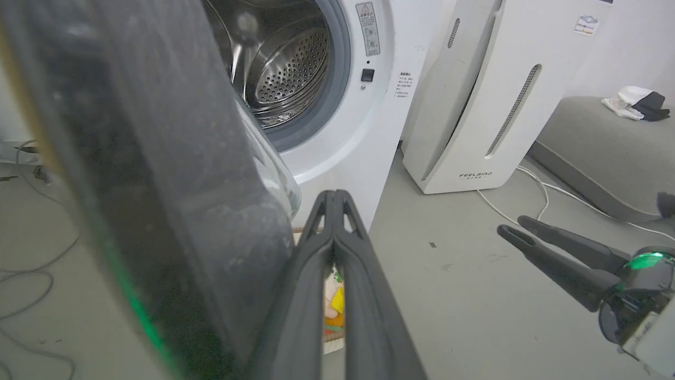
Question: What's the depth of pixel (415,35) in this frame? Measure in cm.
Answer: 41.2 cm

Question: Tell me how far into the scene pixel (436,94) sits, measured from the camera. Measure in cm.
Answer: 88.5 cm

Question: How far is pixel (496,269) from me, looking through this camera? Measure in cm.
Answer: 77.8 cm

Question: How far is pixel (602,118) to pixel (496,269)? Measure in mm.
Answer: 834 mm

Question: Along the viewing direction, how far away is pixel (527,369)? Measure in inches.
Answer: 22.5 in

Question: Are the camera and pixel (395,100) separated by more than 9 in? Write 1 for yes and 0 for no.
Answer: 1

